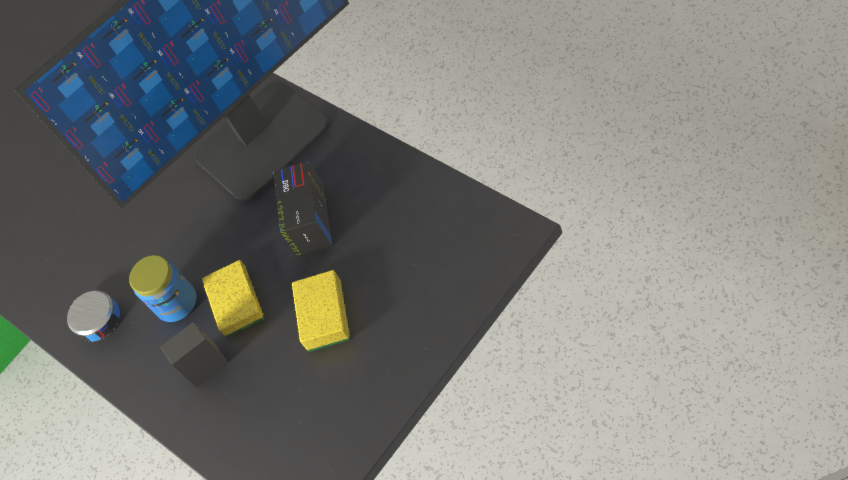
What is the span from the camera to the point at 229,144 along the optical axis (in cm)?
217.7

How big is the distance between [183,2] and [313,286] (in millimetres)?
493

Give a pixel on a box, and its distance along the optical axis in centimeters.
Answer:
[194, 354], 189.0 centimeters

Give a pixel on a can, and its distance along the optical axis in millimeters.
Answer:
[93,315], 2032 millimeters

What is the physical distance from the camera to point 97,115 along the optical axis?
187.5 centimetres

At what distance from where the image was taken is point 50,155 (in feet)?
7.521

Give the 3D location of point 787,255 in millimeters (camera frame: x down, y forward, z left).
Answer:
(36, 2774, -843)

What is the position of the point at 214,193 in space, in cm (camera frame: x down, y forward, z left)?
(-8.3, 214.2, 37.5)

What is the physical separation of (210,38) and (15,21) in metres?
0.771

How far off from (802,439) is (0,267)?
5.469 feet

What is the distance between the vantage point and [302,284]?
6.394ft

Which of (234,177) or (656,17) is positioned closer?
(234,177)

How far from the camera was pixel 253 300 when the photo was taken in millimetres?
1969

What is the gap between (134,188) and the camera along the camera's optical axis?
79.43 inches

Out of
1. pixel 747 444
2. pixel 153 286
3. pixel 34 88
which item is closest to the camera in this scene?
pixel 34 88

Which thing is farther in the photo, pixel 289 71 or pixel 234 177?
pixel 289 71

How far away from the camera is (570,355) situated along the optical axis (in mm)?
2788

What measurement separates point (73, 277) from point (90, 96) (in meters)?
0.419

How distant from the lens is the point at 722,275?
2.791 meters
